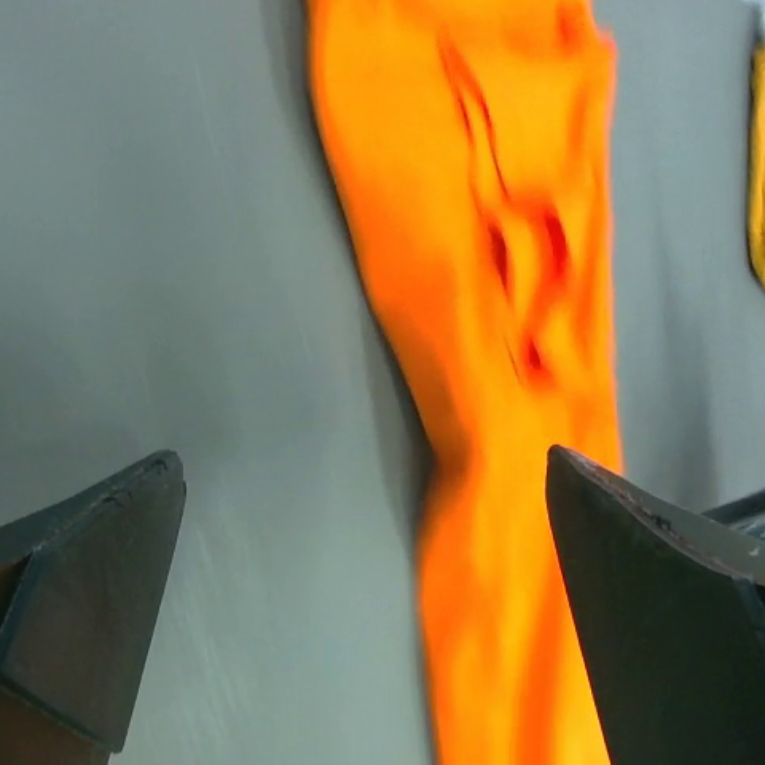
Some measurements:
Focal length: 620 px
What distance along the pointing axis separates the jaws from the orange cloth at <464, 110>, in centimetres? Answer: 16cm from the fingertips.
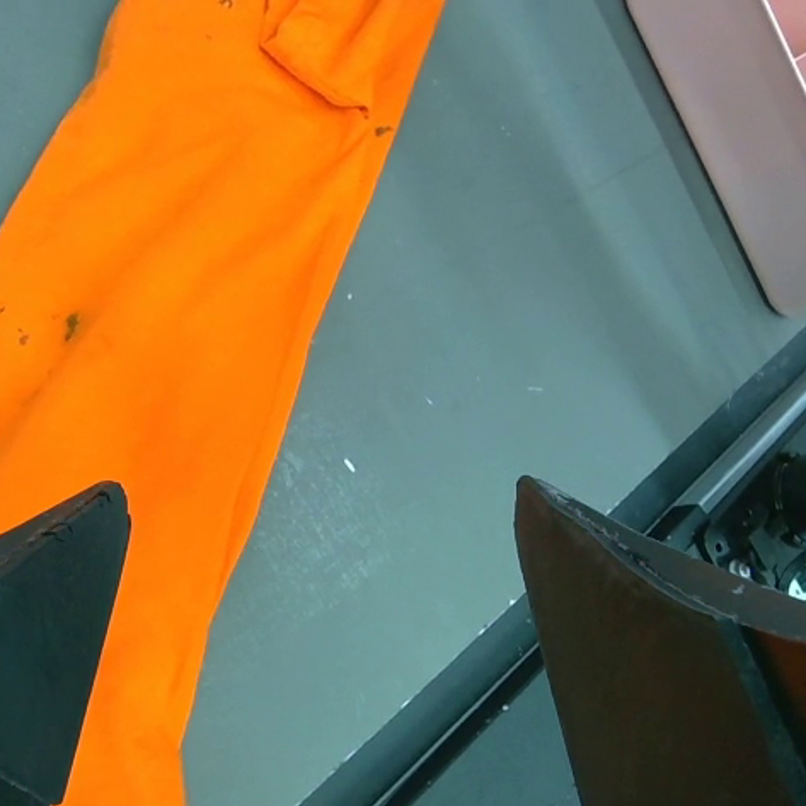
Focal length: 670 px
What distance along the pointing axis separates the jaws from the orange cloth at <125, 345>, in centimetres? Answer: 13cm from the fingertips.
